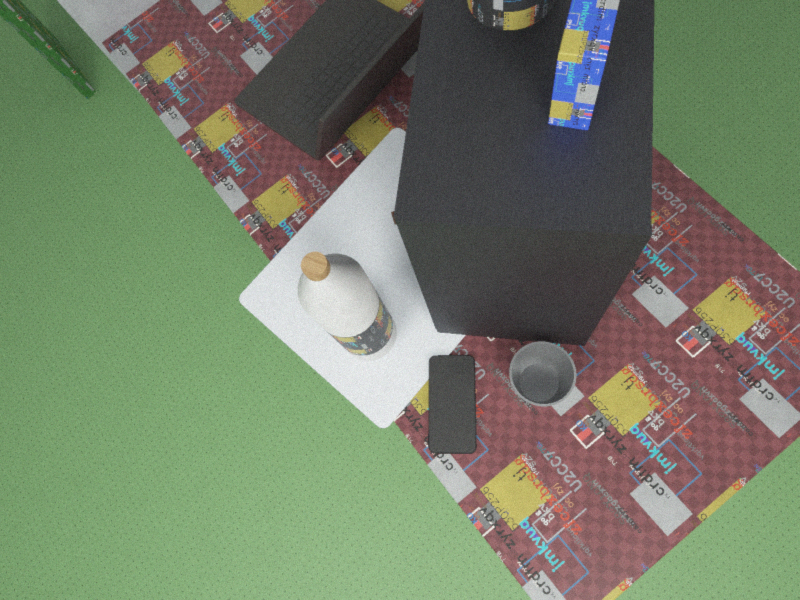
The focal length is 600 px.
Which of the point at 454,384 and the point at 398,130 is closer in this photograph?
the point at 454,384

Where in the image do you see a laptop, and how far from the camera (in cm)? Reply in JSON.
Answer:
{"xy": [329, 71], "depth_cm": 110.7}

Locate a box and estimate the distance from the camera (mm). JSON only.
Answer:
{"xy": [581, 61], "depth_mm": 469}

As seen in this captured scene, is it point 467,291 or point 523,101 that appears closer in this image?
point 523,101

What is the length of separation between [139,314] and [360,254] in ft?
3.971

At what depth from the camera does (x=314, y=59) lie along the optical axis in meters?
1.121

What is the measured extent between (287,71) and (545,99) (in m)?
0.696

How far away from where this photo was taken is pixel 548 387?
887 millimetres

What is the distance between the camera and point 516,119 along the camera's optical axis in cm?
56.5

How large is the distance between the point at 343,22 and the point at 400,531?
4.077ft

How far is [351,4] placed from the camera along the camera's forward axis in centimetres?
114.7

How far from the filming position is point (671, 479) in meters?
0.829

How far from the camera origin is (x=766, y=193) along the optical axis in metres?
1.740

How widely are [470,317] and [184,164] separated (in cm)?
157.9

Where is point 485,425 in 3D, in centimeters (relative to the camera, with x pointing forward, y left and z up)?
(88.8, -12.6, -18.5)

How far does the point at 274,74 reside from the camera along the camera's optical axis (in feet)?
3.690

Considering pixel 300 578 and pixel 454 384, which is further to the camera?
pixel 300 578

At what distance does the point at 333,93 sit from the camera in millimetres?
1091

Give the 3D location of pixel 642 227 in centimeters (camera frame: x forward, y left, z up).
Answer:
(51.5, -20.7, 6.2)
